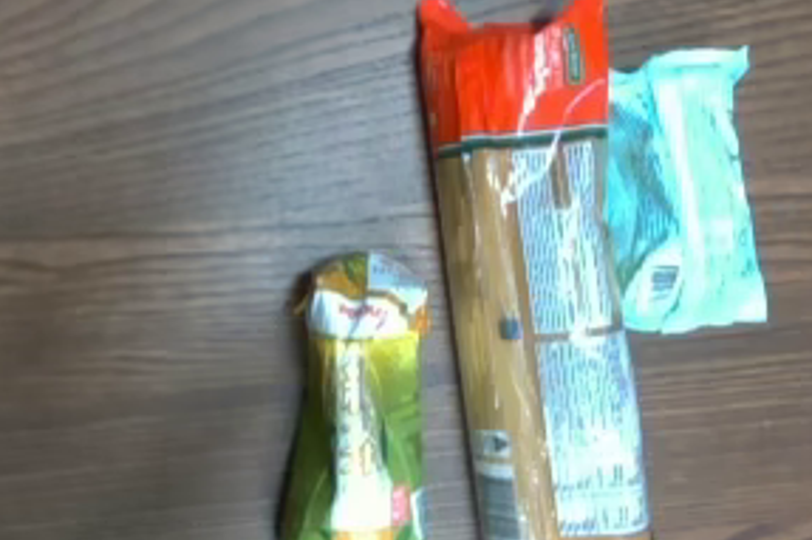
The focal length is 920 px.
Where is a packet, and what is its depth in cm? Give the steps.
Position in the image: (513, 74)
Edges: (458, 362), (627, 342)
Span in the image = √((627 - 458)² + (362 - 342)²) = 170 px
Real span ≈ 7.0 cm
Distance from the camera = focal length · real span / span in the image = 920 · 7.0 / 170 = 37.9 cm
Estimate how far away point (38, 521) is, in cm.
38.7
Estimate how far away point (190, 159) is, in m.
0.401
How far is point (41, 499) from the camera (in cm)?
38.7
